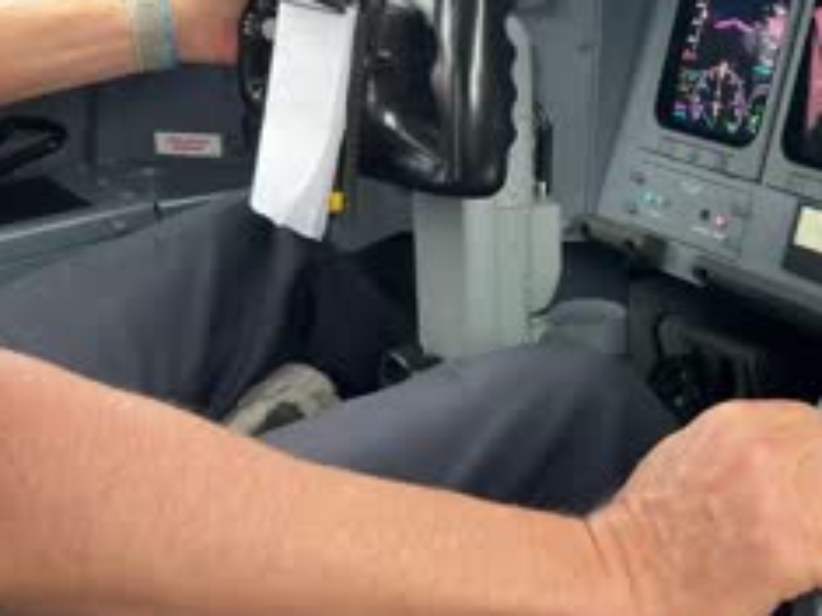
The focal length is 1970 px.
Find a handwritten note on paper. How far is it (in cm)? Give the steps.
Position in the image: (306, 117)
Endpoints: (288, 225), (320, 5)
Apparent size = √((320 - 288)² + (225 - 5)²) = 222 px
Actual size ≈ 13.4 cm
Depth = focal length × actual size / apparent size = 1970 × 13.4 / 222 = 118.9 cm
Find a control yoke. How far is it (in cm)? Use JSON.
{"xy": [400, 57], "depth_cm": 125.1}
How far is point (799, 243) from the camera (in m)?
1.46
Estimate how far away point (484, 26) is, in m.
1.24
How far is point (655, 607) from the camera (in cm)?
83.0
